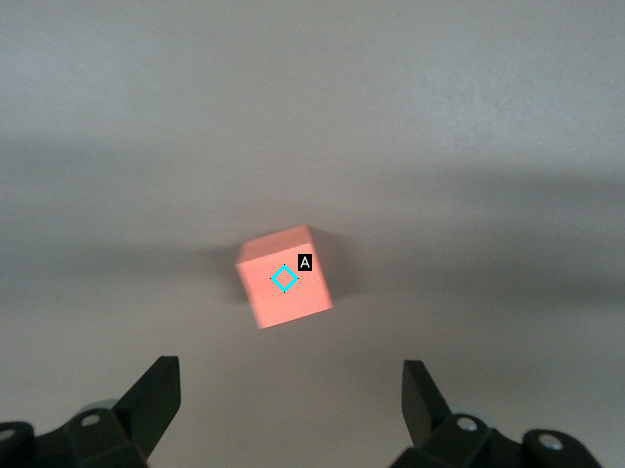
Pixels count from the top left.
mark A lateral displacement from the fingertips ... 14mm to the left
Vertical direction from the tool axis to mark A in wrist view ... Up
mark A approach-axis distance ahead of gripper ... 136mm
